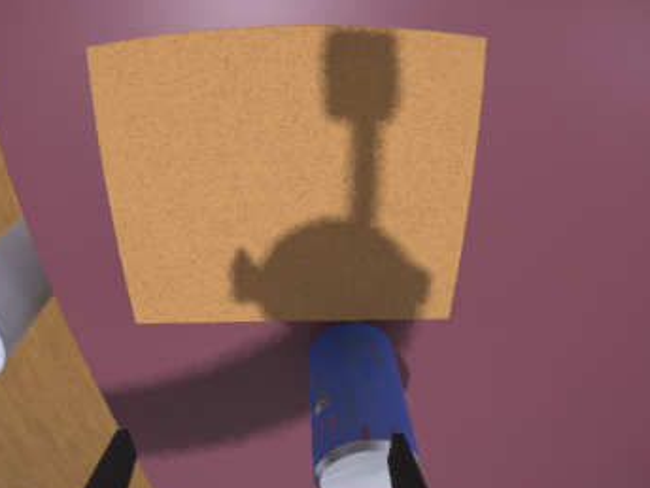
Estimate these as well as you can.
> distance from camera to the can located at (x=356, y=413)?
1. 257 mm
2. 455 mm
1
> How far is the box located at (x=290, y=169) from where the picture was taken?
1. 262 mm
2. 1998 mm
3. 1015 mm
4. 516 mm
1
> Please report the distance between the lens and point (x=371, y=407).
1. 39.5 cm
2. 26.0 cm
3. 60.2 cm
2
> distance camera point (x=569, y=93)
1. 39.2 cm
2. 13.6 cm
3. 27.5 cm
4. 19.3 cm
3
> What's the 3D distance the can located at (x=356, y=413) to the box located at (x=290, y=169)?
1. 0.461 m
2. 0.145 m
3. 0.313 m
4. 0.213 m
2
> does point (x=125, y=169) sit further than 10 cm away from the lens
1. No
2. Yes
2
